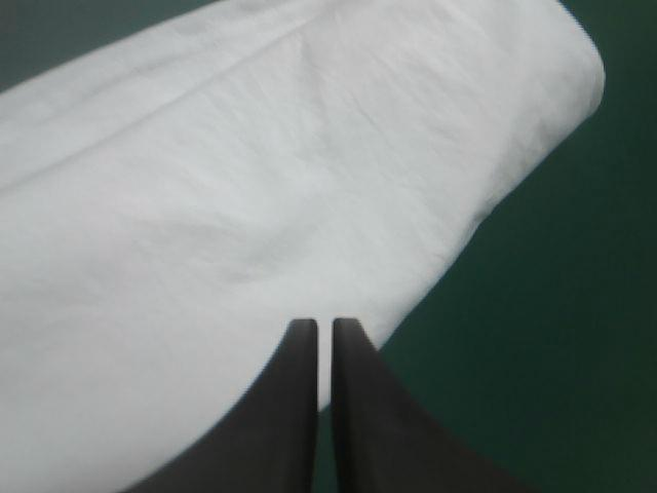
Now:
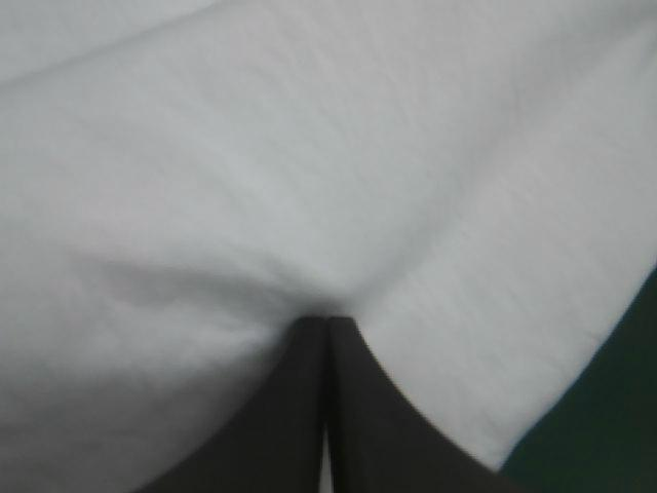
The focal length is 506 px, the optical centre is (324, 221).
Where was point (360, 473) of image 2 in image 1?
on the gripper
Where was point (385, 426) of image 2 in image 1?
on the gripper
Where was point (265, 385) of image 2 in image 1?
on the gripper
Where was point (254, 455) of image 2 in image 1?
on the gripper
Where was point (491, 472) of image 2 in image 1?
on the gripper
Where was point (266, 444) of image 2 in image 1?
on the gripper
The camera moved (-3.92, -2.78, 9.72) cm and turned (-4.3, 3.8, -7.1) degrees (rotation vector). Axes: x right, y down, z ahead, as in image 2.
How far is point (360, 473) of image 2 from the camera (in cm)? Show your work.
Same point in image 1: it moves with the camera, so can't triangulate
Estimated depth ≈ 6.2 cm
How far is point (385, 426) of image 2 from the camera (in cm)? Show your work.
Same point in image 1: it moves with the camera, so can't triangulate
Estimated depth ≈ 7.4 cm
